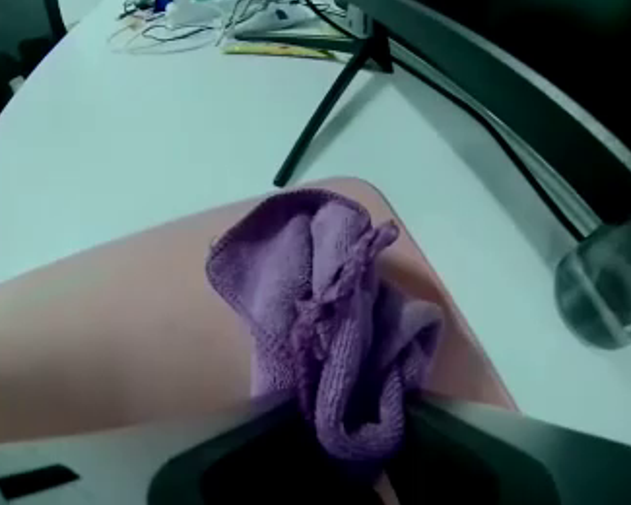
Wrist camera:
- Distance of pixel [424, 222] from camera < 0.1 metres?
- no
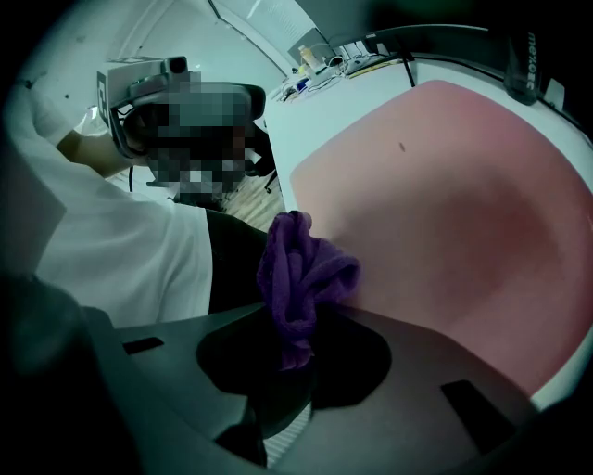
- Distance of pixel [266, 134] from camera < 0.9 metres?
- no
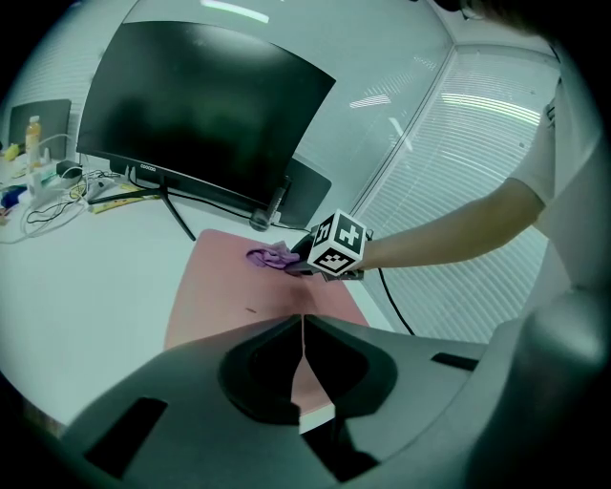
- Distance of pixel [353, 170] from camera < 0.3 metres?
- no
